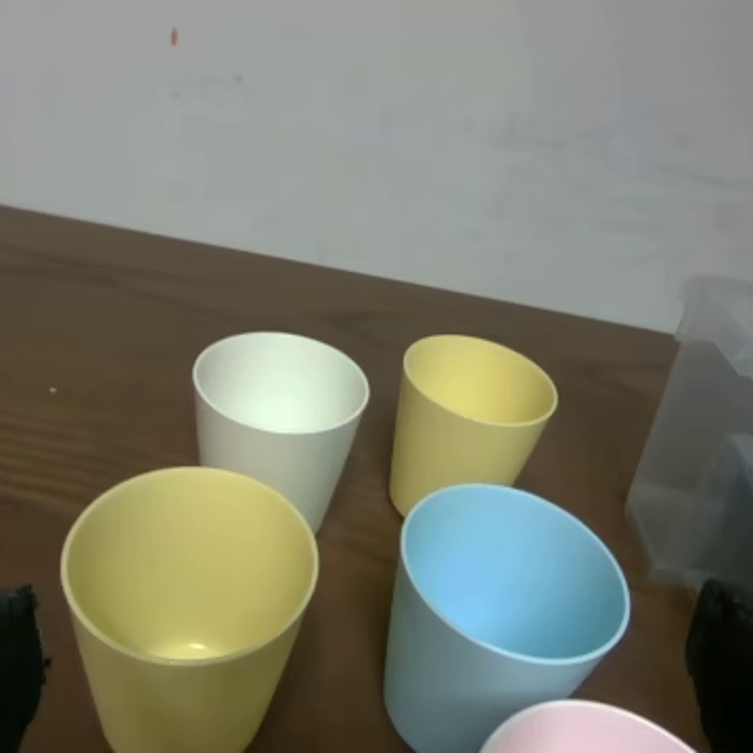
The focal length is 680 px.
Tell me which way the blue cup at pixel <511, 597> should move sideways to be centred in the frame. left
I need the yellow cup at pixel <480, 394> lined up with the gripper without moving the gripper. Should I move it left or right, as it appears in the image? left
